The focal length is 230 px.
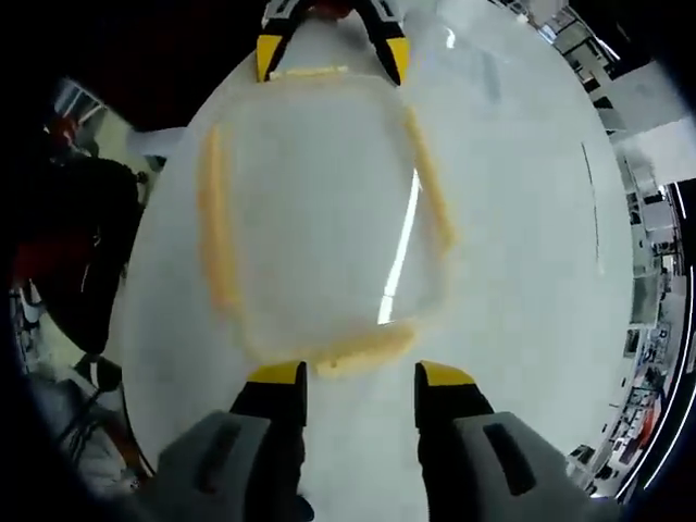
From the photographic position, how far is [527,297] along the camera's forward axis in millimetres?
194

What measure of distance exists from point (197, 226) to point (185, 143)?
0.080m

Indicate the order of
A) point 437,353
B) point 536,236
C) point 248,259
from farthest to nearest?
point 536,236
point 437,353
point 248,259

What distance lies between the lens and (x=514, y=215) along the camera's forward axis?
7.61 inches

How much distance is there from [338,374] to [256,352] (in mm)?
60

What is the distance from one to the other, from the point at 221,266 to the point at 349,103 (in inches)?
6.45

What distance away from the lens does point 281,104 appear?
0.147 m

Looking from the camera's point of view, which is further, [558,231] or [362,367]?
[558,231]

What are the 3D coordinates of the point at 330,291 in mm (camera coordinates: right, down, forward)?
(-21, 18, 151)

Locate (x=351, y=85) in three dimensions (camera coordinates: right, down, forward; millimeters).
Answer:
(-9, -163, 162)

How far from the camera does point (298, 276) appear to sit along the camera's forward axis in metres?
0.147

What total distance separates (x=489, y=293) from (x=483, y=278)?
15 mm

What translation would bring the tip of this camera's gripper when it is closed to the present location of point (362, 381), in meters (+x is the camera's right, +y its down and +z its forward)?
(-0.010, 0.029, 0.025)

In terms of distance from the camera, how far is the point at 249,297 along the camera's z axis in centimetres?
13.9

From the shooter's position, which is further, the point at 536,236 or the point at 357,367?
the point at 536,236

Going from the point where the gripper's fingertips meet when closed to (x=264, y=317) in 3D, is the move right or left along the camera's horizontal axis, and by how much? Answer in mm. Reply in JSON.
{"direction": "left", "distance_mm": 76}

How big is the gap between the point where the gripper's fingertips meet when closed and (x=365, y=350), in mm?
28

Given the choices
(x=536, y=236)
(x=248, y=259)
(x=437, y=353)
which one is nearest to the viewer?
(x=248, y=259)

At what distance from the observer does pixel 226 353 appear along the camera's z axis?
13.3 centimetres

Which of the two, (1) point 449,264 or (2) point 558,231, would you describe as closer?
(1) point 449,264

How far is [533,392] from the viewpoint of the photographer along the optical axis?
0.199 metres

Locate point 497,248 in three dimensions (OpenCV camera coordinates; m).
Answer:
(0.125, -0.016, 0.185)

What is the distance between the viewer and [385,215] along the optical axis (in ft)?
0.530

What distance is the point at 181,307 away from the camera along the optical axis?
12.6cm

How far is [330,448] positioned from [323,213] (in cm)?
18.7

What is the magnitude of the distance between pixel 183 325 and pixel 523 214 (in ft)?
1.068

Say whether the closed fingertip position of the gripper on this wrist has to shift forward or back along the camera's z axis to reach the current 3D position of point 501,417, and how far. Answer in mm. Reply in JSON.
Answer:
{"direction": "back", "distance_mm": 74}
